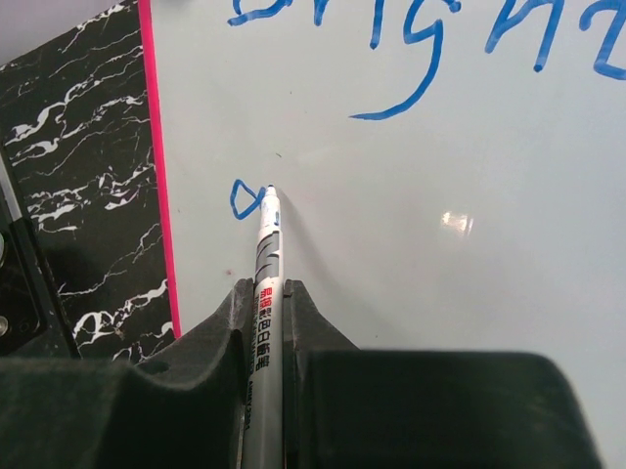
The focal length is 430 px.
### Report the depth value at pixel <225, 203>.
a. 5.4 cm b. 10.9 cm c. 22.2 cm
c

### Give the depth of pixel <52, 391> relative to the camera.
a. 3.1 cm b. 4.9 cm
a

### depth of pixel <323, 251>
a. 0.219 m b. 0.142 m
a

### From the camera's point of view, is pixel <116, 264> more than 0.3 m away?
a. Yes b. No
a

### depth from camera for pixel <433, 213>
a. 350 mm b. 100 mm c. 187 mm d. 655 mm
c

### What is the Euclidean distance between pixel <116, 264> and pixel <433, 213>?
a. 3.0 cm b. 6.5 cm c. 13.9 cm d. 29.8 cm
d

